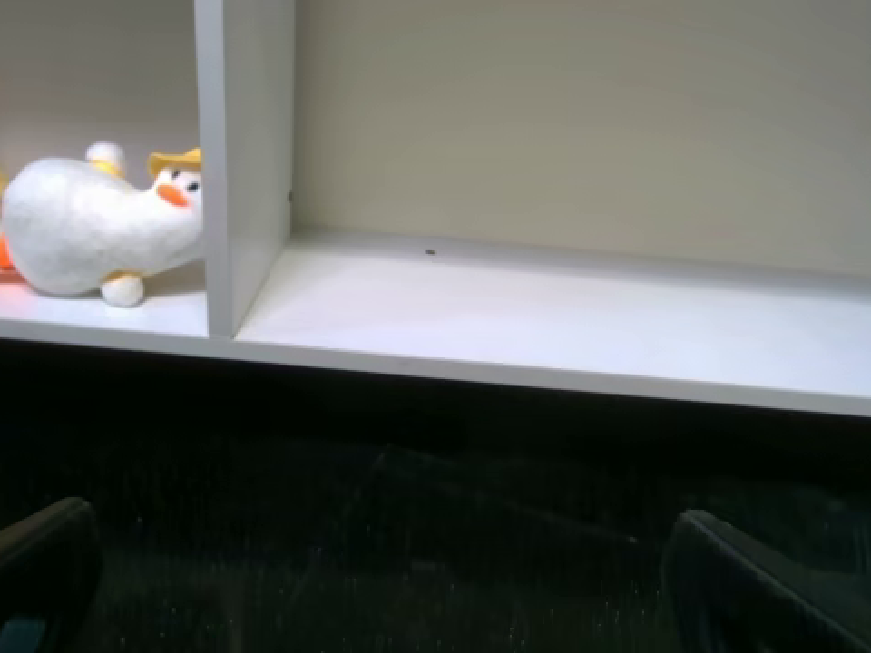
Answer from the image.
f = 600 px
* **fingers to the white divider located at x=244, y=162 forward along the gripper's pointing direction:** 24cm
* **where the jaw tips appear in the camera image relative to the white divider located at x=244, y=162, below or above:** below
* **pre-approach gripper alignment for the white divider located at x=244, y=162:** left by 8cm, then up by 1cm
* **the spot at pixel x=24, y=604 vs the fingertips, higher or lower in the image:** lower
